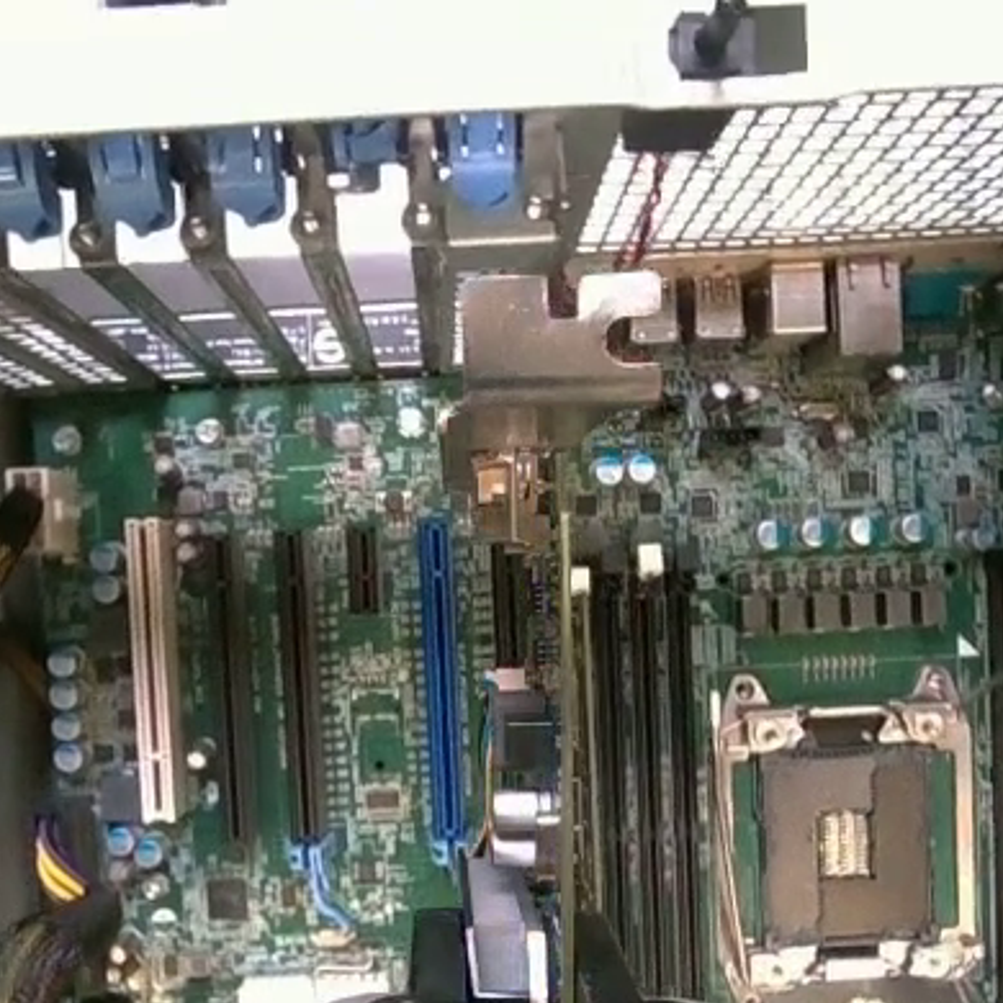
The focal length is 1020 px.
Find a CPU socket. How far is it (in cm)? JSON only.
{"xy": [847, 834], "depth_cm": 29.4}
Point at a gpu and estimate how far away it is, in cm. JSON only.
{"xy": [538, 824], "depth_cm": 14.3}
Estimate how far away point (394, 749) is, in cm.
29.7
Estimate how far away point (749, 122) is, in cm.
17.5
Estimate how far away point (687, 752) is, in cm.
29.0
